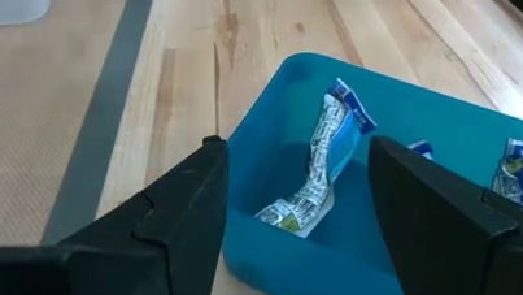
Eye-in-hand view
The side of the gripper that the teal bin at 326,272 is on is the right.
The depth of the teal bin at 326,272 is 0.175 m.
The TCP, moving up or down in the tool frame to center on the teal bin at 326,272, needs to go 0.077 m down.
